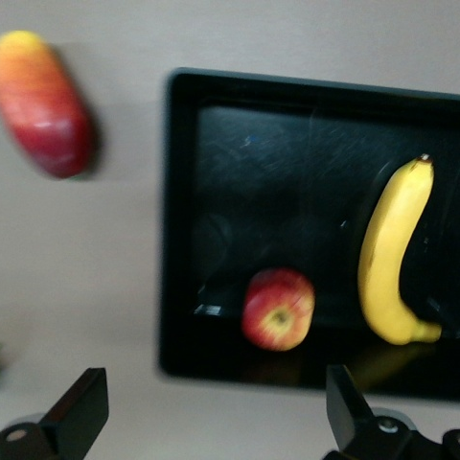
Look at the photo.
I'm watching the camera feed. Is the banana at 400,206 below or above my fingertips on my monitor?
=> above
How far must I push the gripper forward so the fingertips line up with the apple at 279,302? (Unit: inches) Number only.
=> 6.4
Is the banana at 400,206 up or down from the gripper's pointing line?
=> up
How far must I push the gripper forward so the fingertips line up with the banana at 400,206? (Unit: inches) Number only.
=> 6.7
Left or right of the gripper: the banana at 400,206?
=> right
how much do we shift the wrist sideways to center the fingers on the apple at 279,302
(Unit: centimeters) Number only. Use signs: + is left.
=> -4.2
